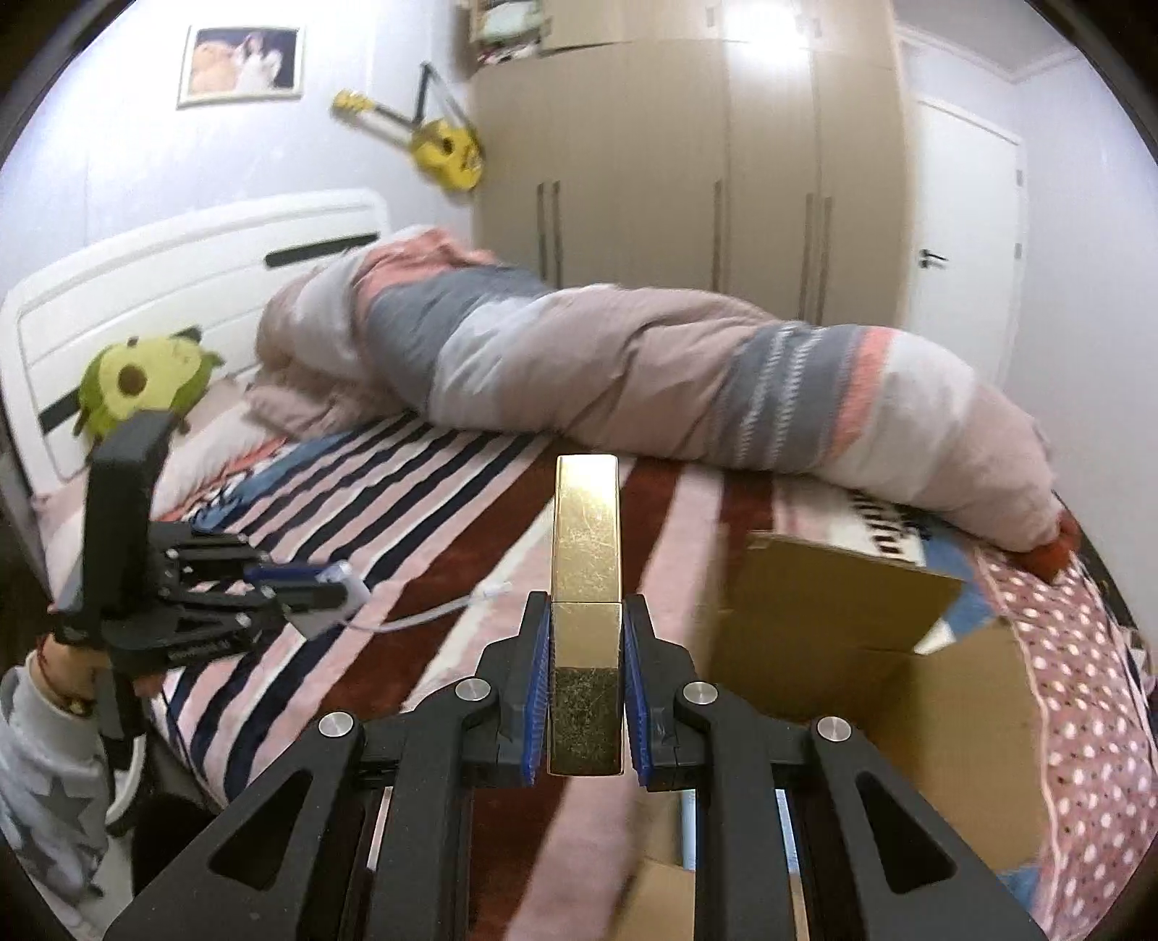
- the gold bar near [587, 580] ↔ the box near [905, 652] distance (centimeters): 23
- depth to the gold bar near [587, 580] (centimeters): 11
